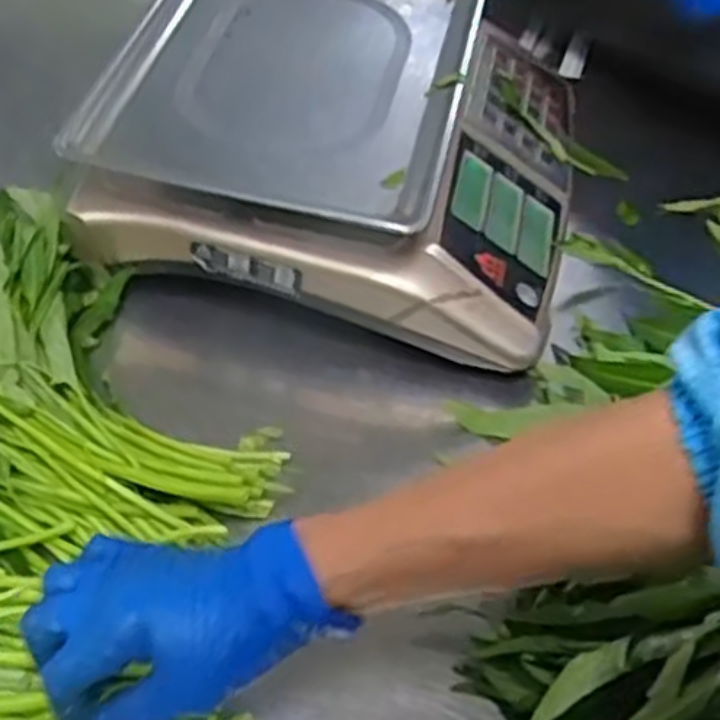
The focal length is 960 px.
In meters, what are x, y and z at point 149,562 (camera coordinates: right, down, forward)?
(-0.094, 0.090, 0.421)

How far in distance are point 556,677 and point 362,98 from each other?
1.314ft

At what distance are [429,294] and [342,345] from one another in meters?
0.080

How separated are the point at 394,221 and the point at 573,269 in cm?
20.8

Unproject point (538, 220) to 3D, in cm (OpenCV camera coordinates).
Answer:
(13.1, -10.3, 71.6)

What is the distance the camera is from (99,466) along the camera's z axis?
533mm

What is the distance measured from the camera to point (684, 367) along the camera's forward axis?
1.177 feet

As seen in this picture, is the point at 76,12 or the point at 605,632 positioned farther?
the point at 76,12

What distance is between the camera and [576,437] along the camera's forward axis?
37.6 centimetres

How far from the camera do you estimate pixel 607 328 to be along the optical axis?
709mm

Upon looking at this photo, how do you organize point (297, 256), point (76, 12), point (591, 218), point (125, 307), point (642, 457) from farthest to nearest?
point (76, 12) → point (591, 218) → point (125, 307) → point (297, 256) → point (642, 457)

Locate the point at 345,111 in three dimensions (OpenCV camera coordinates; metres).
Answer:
(-0.010, -0.171, 0.657)

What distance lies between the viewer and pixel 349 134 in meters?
0.644

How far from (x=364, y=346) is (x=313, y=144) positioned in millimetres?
140

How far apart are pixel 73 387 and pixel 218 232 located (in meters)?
0.144

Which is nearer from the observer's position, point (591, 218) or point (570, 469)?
point (570, 469)

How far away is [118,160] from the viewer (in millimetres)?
597

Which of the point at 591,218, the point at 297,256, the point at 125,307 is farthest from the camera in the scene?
the point at 591,218

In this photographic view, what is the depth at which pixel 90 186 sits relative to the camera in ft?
2.110

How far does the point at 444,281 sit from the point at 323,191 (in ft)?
0.317

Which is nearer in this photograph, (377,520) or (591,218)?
(377,520)

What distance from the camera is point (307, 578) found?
1.310ft

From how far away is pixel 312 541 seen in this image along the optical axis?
408mm
